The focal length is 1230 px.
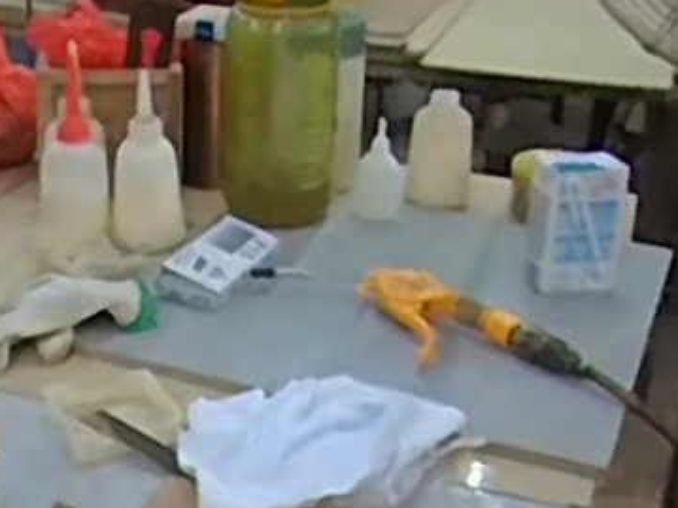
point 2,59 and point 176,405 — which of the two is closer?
point 176,405

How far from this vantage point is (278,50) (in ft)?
3.663

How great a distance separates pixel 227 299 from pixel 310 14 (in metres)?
0.278

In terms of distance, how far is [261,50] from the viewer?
44.17 inches

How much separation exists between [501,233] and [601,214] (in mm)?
125

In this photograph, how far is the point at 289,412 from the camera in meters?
0.822

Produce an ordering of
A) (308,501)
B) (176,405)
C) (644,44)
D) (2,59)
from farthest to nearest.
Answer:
(644,44), (2,59), (176,405), (308,501)

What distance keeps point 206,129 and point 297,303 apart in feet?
0.969

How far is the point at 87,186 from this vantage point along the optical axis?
1.099 metres

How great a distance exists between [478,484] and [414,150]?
612 millimetres

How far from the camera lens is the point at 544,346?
91.6 cm

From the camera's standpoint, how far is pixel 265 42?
1.116 m

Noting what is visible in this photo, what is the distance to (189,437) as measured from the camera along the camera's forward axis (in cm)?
78.2

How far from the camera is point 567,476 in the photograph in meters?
0.802

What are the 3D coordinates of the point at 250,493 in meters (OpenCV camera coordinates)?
(-0.052, 0.141, 0.722)

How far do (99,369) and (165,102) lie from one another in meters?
0.382

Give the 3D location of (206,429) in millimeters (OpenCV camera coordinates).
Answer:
(-85, 114, 792)

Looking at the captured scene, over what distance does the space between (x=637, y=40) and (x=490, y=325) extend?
0.803 meters

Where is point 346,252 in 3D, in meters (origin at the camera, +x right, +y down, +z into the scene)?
(0.007, -0.002, 1.208)

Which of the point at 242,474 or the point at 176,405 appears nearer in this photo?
the point at 242,474

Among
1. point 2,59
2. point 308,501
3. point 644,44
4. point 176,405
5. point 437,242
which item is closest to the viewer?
point 308,501

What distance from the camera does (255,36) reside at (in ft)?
3.698
